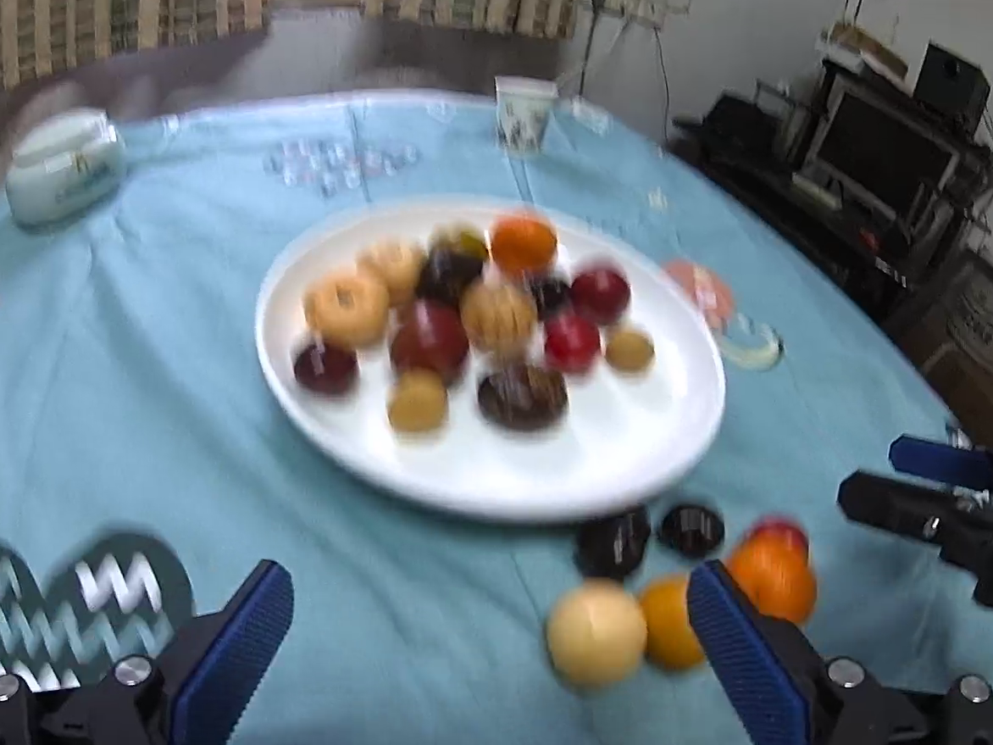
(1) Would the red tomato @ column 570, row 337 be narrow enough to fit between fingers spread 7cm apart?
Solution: yes
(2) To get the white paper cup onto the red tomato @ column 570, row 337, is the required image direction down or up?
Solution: down
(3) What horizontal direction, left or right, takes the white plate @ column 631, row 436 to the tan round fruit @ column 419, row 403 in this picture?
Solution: left
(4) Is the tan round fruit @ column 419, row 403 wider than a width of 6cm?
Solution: no
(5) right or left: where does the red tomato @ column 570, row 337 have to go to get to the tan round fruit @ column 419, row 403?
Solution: left
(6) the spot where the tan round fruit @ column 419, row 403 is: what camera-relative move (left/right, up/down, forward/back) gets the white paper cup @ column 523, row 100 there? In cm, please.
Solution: left 6.9 / down 34.2 / back 26.7
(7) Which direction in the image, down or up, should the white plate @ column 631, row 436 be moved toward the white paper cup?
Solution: up
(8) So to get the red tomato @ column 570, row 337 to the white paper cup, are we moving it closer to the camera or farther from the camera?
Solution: farther
